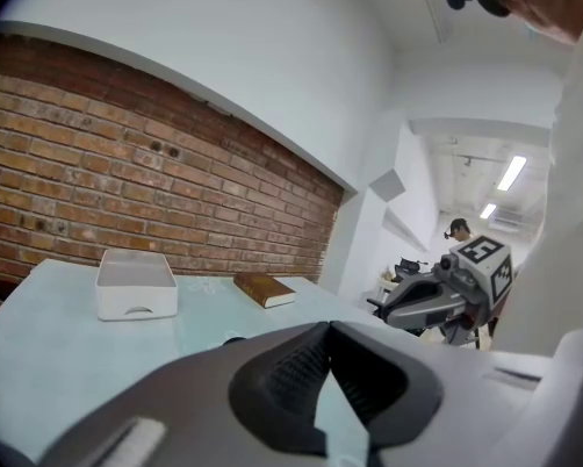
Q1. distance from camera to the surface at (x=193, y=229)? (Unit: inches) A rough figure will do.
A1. 28 in

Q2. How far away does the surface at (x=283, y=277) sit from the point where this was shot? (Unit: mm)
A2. 1072 mm

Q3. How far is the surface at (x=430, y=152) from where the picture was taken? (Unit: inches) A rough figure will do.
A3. 94 in

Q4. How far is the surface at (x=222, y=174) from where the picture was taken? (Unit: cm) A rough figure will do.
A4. 73 cm

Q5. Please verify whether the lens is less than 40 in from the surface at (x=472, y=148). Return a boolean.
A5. False

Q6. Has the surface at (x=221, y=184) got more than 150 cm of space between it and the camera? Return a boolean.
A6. False

